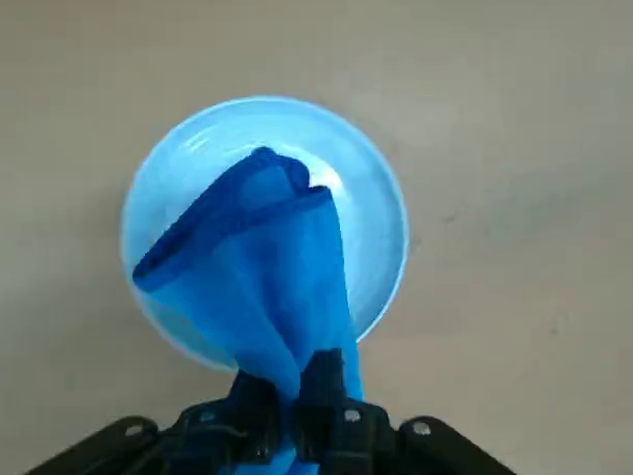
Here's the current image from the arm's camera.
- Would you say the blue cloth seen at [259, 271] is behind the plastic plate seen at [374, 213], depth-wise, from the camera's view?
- nope
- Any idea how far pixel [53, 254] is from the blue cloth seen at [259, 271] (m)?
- The distance is about 0.241 m.
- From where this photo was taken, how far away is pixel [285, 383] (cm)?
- Estimated at 12.3 cm.
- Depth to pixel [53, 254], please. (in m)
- Looks like 0.295 m.
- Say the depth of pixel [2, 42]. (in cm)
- Close to 27.2 cm.
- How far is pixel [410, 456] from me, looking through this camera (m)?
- About 0.091 m.
